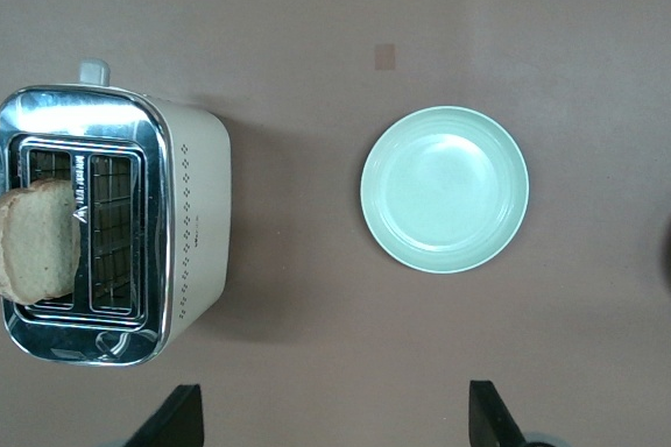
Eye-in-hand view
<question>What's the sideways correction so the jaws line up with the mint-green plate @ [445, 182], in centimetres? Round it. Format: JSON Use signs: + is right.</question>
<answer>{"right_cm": 10}</answer>
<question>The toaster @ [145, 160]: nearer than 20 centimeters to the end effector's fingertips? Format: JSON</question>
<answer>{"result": false}</answer>
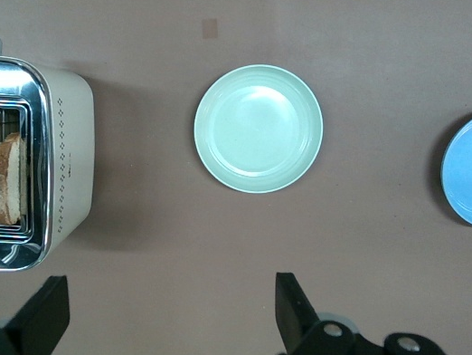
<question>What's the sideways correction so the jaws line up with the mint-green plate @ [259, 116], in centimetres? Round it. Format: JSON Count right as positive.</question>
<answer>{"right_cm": 11}</answer>
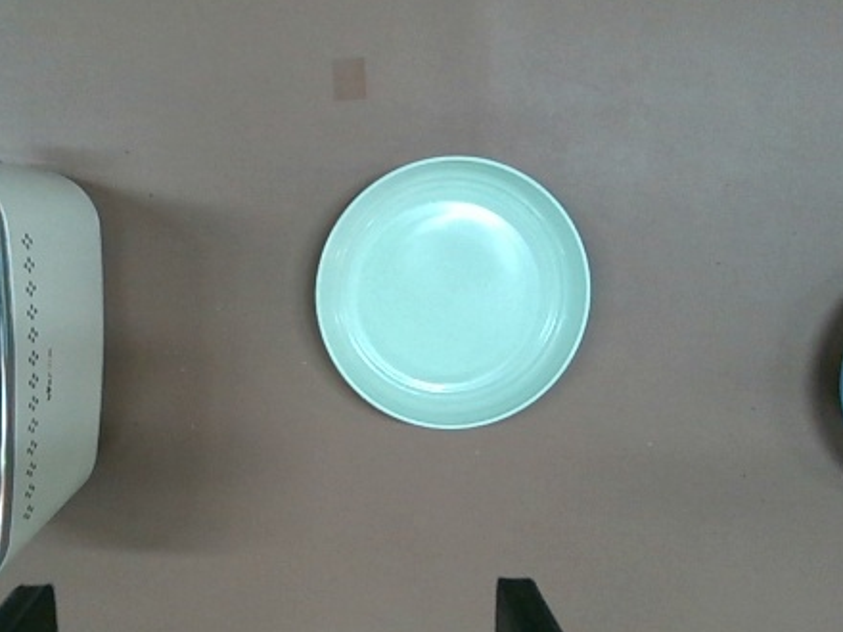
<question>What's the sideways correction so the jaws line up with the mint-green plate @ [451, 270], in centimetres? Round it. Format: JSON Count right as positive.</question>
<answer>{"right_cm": 10}</answer>
